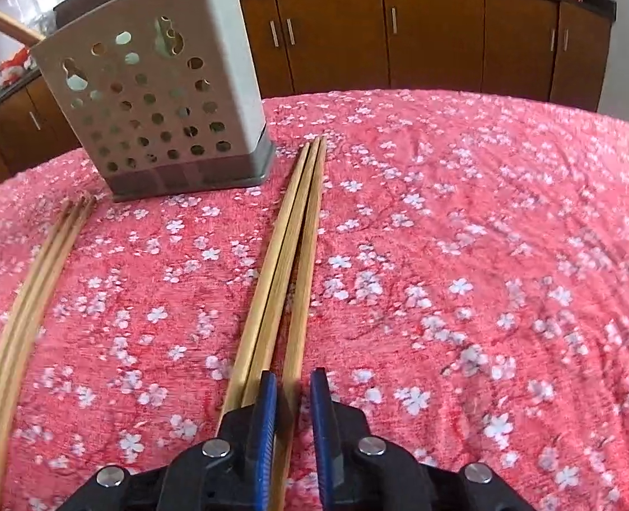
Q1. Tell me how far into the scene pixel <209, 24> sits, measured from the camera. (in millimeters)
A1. I'd say 137 millimeters.

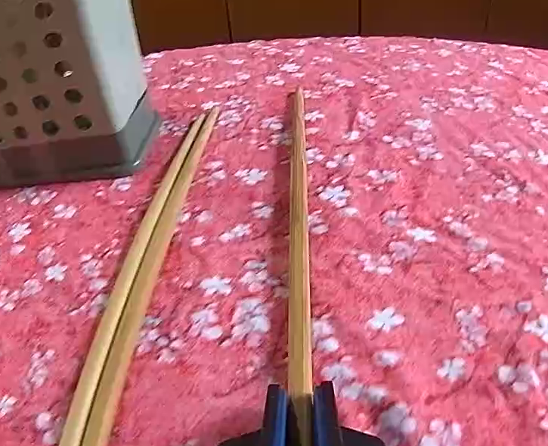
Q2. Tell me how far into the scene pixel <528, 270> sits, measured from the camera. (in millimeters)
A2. I'd say 150 millimeters.

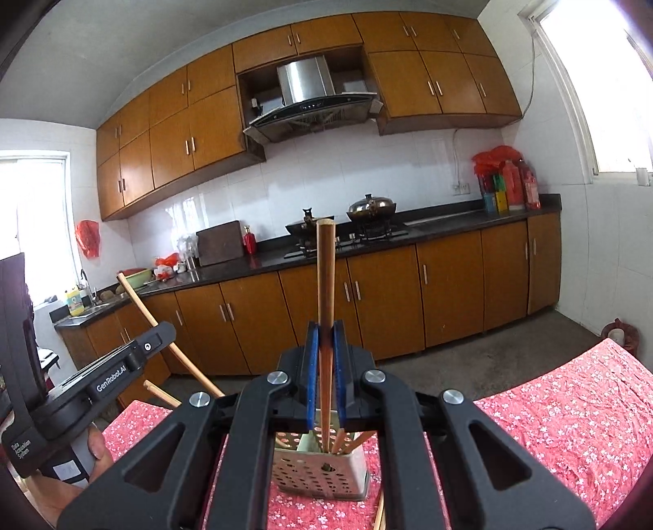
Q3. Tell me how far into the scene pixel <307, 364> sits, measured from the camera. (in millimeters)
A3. I'd say 87 millimeters.

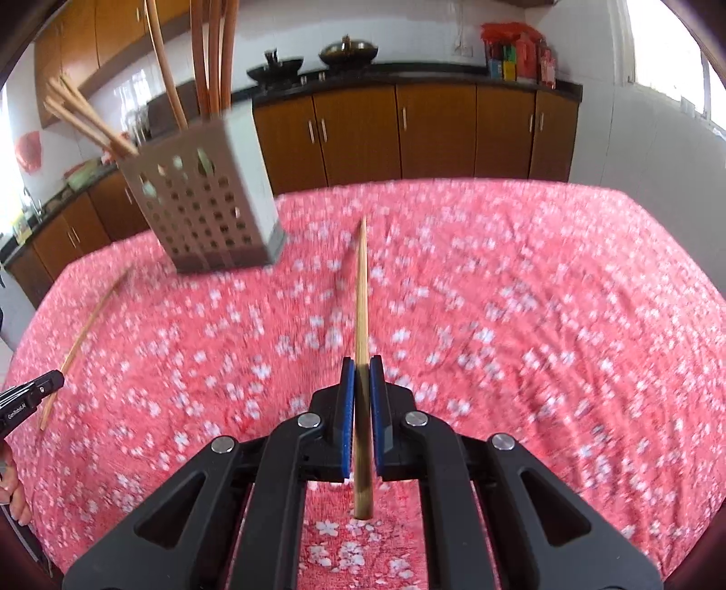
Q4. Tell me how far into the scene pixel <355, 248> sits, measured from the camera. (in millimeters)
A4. I'd say 246 millimeters.

